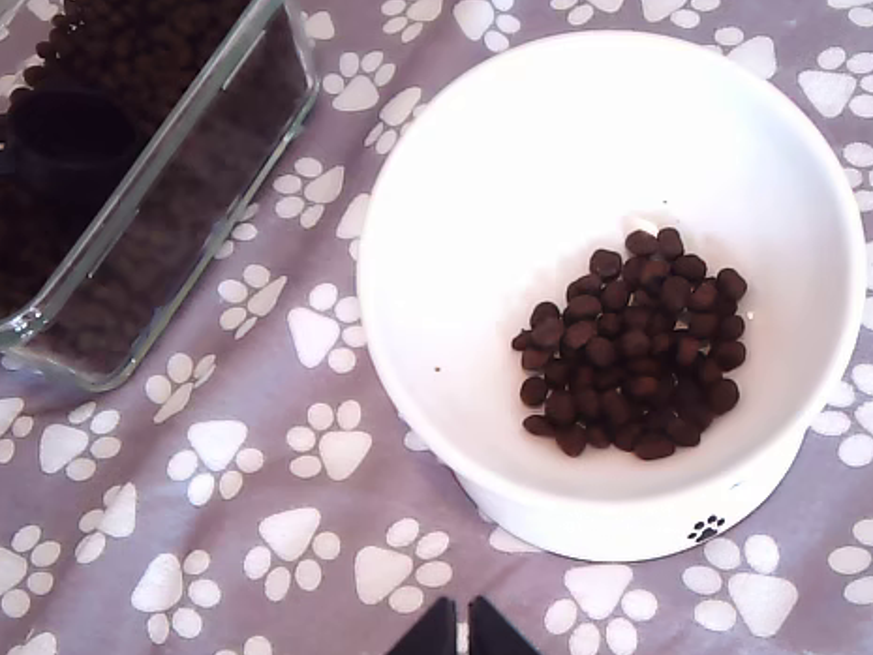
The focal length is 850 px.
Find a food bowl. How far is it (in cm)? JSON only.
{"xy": [579, 139], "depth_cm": 24.7}
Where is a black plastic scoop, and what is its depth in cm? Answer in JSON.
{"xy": [70, 141], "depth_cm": 32.9}
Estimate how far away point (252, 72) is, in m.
0.32
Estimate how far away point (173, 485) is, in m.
0.30
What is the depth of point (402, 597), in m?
0.27
